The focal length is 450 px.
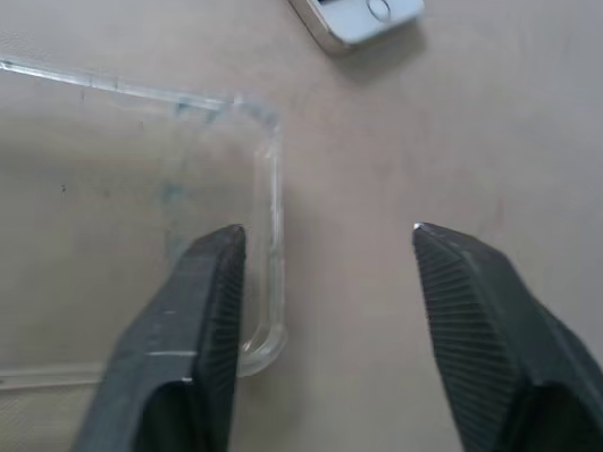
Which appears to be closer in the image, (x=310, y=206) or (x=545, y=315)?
(x=545, y=315)

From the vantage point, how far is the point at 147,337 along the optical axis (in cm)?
6.4

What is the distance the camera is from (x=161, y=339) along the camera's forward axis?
2.49 inches

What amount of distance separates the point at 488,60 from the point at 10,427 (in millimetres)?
209

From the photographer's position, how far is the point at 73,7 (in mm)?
114

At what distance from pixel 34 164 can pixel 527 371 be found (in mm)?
105

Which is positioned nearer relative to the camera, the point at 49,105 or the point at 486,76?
the point at 49,105

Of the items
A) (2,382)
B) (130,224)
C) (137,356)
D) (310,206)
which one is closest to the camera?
(137,356)

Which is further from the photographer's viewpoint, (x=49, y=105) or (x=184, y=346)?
(x=49, y=105)

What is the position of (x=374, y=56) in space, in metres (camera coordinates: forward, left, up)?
(0.163, -0.027, 0.063)

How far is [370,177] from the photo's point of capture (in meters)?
0.15

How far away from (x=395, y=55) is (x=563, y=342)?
0.436ft

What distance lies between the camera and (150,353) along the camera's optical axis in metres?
0.06

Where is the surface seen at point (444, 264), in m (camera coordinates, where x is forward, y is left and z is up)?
(0.085, -0.027, -0.007)

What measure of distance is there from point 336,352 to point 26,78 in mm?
101

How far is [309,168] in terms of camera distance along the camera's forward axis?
0.14 m

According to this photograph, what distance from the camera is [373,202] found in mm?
144

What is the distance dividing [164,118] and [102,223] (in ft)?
0.11

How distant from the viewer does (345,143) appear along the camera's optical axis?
147 millimetres

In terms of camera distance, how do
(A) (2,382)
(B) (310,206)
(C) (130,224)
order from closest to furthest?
(A) (2,382), (C) (130,224), (B) (310,206)

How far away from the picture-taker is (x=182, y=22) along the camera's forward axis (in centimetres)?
13.0

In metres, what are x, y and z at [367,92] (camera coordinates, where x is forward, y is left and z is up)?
(0.158, -0.023, 0.047)
